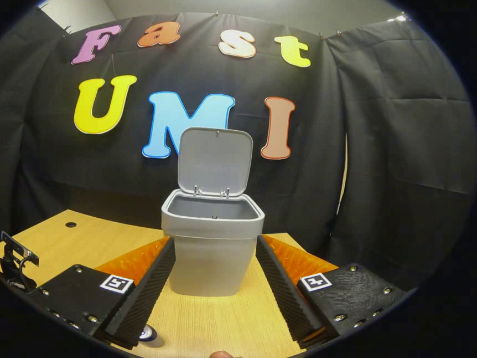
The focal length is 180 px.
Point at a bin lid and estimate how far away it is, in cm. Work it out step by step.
Position in the image: (214, 148)
Endpoints: (178, 159), (250, 164)
Size in pixels = √((250 - 178)² + (164 - 159)²) = 72 px
True size ≈ 19.2 cm
Distance from the camera = focal length × true size / size in pixels = 180 × 19.2 / 72 = 48.0 cm
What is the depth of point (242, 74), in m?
0.66
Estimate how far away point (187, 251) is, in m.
0.30
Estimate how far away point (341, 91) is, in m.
0.64
